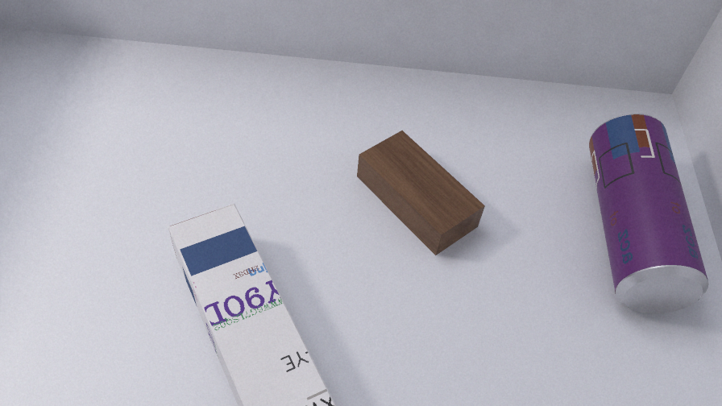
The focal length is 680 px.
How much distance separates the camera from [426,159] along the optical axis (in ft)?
1.56

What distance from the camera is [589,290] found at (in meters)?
0.45

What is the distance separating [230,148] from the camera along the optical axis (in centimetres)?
50.1

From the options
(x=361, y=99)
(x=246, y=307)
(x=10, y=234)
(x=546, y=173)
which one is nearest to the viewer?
(x=246, y=307)

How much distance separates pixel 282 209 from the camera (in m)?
0.47

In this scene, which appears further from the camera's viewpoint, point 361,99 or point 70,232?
point 361,99

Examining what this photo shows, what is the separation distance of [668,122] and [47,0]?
0.50 metres

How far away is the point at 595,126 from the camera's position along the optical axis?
54.0 cm

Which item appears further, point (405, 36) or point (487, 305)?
point (405, 36)

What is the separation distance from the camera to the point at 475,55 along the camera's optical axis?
0.55 metres

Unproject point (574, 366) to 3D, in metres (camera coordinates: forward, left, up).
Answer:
(0.413, -0.129, -0.099)

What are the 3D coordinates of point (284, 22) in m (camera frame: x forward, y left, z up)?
(0.540, 0.060, 0.143)

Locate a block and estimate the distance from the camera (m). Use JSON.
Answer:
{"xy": [419, 192], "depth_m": 0.457}

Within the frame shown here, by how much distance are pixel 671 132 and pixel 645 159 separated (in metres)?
0.11

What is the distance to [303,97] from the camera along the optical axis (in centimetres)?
53.8

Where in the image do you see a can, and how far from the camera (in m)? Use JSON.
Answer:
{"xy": [645, 216], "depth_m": 0.423}

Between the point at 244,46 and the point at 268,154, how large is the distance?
0.12 metres

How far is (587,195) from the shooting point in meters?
0.50

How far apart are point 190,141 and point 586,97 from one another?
0.32m
